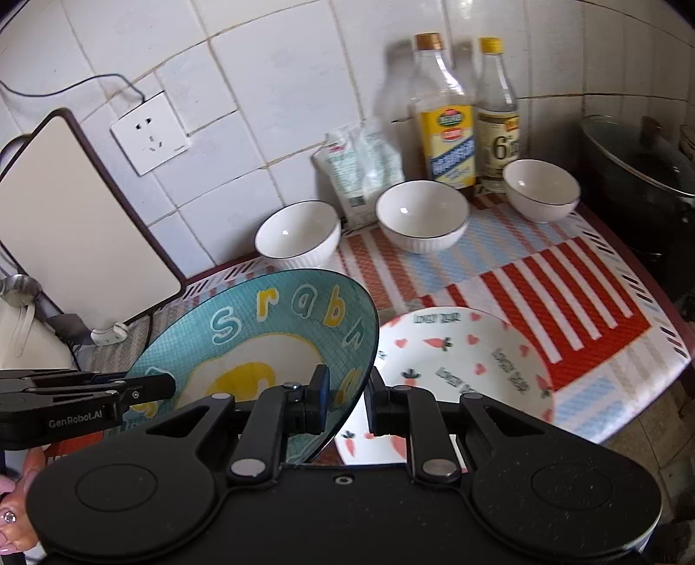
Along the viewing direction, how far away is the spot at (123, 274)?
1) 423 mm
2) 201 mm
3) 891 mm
1)
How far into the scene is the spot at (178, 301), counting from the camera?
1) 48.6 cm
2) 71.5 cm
1)
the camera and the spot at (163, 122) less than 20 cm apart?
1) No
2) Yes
1)
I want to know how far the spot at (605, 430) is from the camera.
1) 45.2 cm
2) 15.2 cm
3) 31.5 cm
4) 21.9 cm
4)
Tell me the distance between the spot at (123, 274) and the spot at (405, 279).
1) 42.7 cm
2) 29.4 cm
1)
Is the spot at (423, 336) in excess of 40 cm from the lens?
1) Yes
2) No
2)
